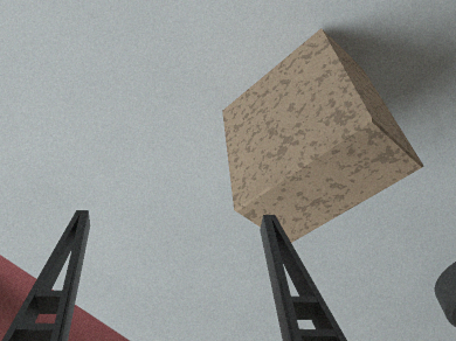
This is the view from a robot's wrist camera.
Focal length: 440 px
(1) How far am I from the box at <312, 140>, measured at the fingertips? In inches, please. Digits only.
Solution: 2.4
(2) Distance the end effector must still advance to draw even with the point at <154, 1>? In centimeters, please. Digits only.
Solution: 9.4
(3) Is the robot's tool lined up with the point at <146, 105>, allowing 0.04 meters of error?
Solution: Yes
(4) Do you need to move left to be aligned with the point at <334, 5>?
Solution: No
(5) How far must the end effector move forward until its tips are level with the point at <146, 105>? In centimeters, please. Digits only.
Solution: 9.6
